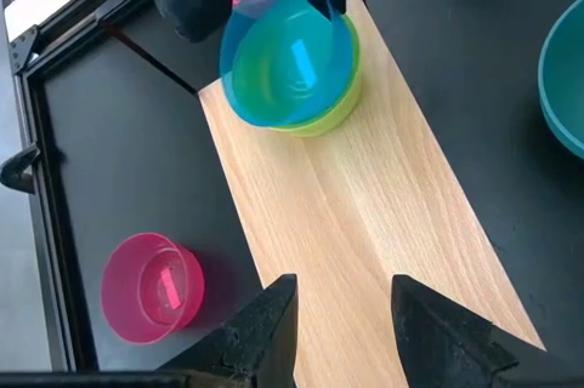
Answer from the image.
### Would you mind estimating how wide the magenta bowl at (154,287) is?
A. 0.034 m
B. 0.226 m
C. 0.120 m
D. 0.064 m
C

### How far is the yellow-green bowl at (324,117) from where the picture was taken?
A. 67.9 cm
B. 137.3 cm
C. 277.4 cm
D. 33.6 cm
D

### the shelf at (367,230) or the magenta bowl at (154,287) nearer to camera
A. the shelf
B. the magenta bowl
A

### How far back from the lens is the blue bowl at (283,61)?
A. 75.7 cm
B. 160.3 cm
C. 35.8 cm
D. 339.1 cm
C

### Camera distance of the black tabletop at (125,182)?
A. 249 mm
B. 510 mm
B

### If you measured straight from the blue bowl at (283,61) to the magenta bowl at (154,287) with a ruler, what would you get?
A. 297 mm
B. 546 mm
A

